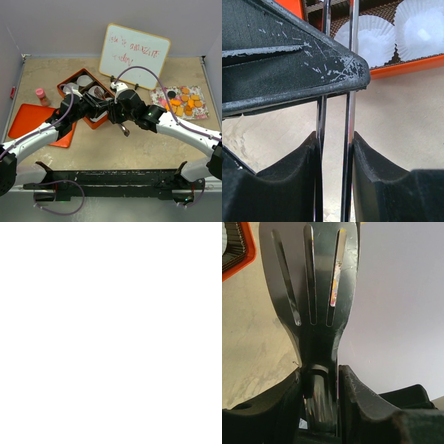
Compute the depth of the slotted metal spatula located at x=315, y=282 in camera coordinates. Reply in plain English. The z-distance from the camera to the slotted metal spatula located at x=315, y=282 is 3.8 inches.
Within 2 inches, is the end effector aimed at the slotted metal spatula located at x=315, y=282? No.
